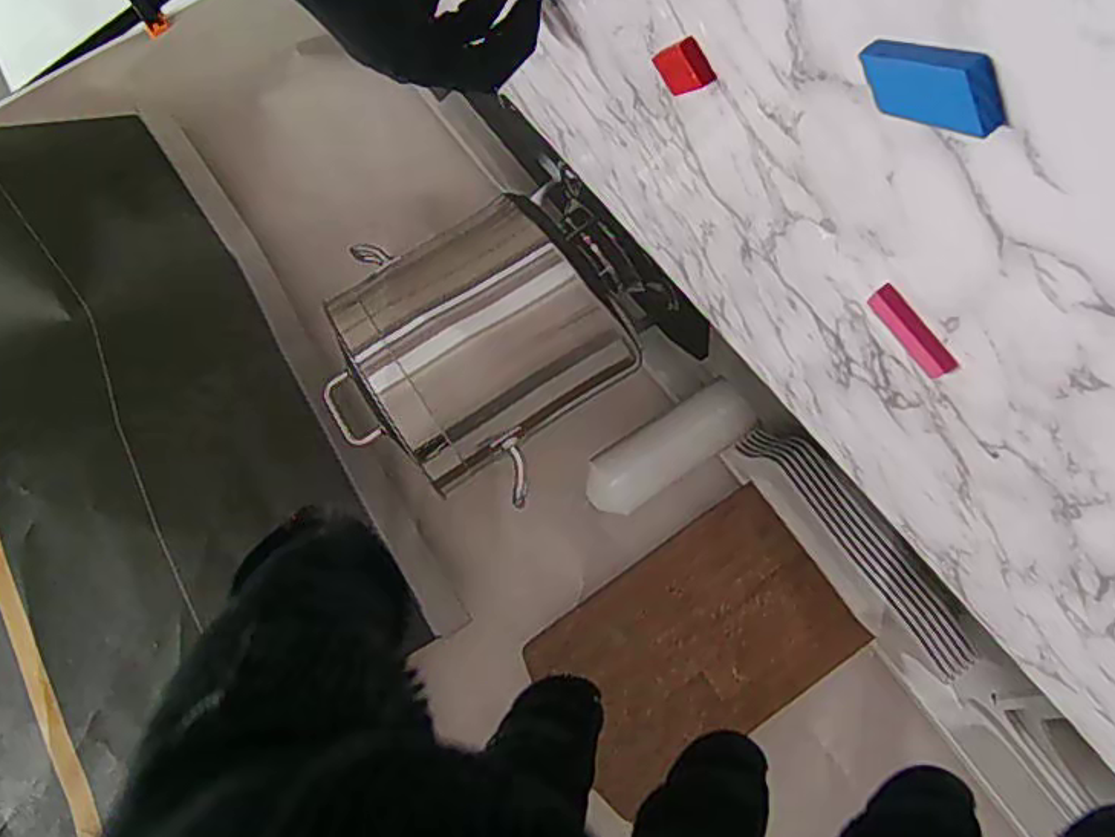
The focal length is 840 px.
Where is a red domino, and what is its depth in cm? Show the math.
Position in the image: (907, 326)
Edges: (877, 291), (946, 373)
Apparent span = √((946 − 877)² + (373 − 291)²) = 107 px
True span ≈ 4.3 cm
Depth = focal length × true span / apparent span = 840 × 4.3 / 107 = 33.8 cm
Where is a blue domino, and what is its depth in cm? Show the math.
Position in the image: (935, 84)
Edges: (926, 123), (939, 47)
Apparent span = √((939 − 926)² + (123 − 47)²) = 77 px
True span ≈ 2.0 cm
Depth = focal length × true span / apparent span = 840 × 2.0 / 77 = 21.8 cm
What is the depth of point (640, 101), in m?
0.47
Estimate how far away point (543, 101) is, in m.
0.70
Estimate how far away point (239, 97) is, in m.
1.00
